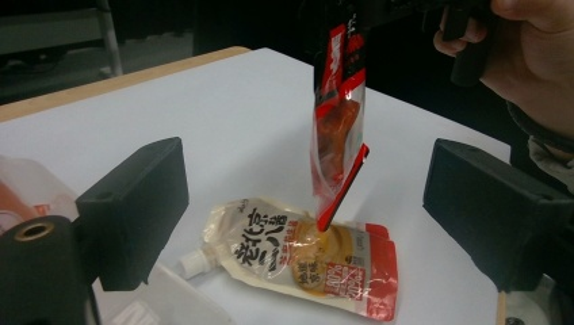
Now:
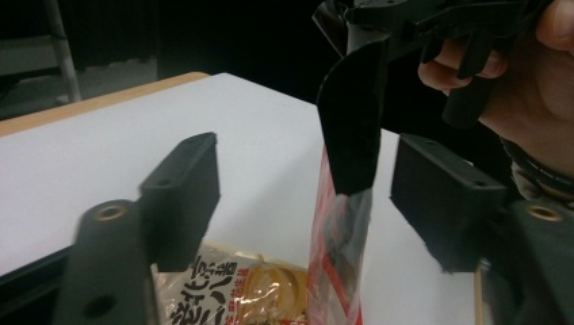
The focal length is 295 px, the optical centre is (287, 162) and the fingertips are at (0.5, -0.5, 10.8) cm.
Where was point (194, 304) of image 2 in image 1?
[252, 245]
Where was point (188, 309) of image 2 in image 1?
[249, 248]
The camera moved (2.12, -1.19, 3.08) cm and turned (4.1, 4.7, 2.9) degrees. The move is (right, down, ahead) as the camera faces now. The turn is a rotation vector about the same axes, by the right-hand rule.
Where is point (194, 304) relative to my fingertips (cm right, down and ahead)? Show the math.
In image 1: (252, 245)
Lens distortion: small
Corrected for the turn = (252, 245) rotated by (-4.1, -4.7, -2.9) degrees = (231, 272)
Disparity in x = 231 - 194 = 37 px
Pixels from centre = 231 - 287 = -56 px
Depth = (focal length · move right - pixels from centre · move ahead) / disparity = (295 · 2.12 - (-56) · 3.08) / 37 = (625.4 - (-172.48)) / 37 = 797.88 / 37 = 21.6 cm
Right of the camera = (x - centre x) · depth / focal length = (194 - 287) · 21.6 / 295 = -6.8 cm
Down from the camera = (y - centre y) · depth / focal length = (304 - 162) · 21.6 / 295 = 10.4 cm
From the fingertips = (right, down, depth) - fingertips = (-6.8, 10.4, 21.6) - (0.5, -0.5, 10.8) = (-7.3, 10.9, 10.8) cm
If I closed now, would that point be between the fingertips? no
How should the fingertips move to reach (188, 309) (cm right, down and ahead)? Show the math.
In image 1: (249, 248)
Lens distortion: small
Corrected for the turn = (249, 248) rotated by (-4.1, -4.7, -2.9) degrees = (228, 275)
Disparity in x = 228 - 188 = 40 px
Pixels from centre = 228 - 287 = -59 px
Depth = (focal length · move right - pixels from centre · move ahead) / disparity = (295 · 2.12 - (-59) · 3.08) / 40 = (625.4 - (-181.72)) / 40 = 807.12 / 40 = 20.2 cm
Right of the camera = (x - centre x) · depth / focal length = (188 - 287) · 20.2 / 295 = -6.8 cm
Down from the camera = (y - centre y) · depth / focal length = (309 - 162) · 20.2 / 295 = 10.1 cm
From the fingertips = (right, down, depth) - fingertips = (-6.8, 10.1, 20.2) - (0.5, -0.5, 10.8) = (-7.3, 10.6, 9.4) cm
If I closed now, would that point be between the fingertips? no
